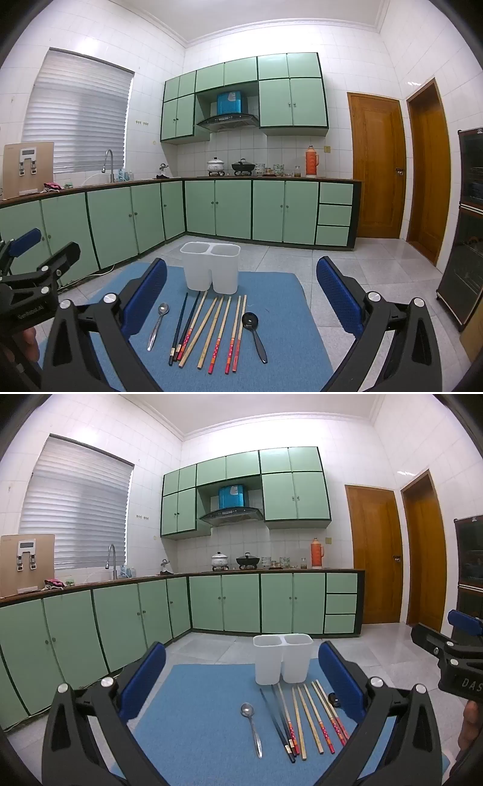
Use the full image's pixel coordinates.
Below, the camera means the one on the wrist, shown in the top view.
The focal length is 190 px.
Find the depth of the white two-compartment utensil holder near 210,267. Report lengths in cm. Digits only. 44.5
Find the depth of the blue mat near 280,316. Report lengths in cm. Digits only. 36.3
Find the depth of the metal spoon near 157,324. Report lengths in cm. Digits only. 31.2
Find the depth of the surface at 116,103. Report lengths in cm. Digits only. 167.0
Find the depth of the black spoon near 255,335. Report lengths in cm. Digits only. 29.9
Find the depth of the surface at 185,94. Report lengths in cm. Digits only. 226.5
